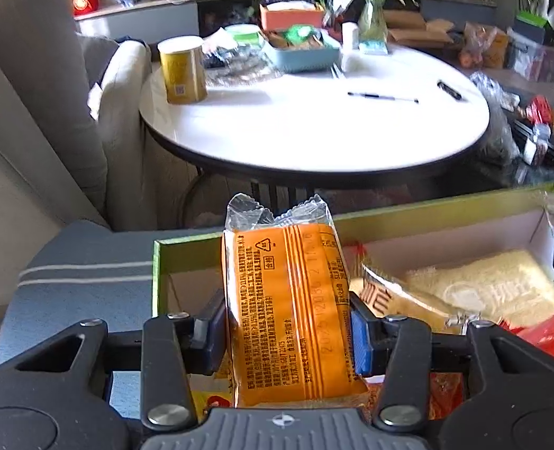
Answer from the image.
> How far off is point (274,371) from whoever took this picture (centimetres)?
11.6 centimetres
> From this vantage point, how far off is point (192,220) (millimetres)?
1049 millimetres
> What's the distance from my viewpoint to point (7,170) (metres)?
0.265 metres
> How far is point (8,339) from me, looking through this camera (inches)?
8.5 inches
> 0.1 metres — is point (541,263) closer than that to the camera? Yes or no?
no
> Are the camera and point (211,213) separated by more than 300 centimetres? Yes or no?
no
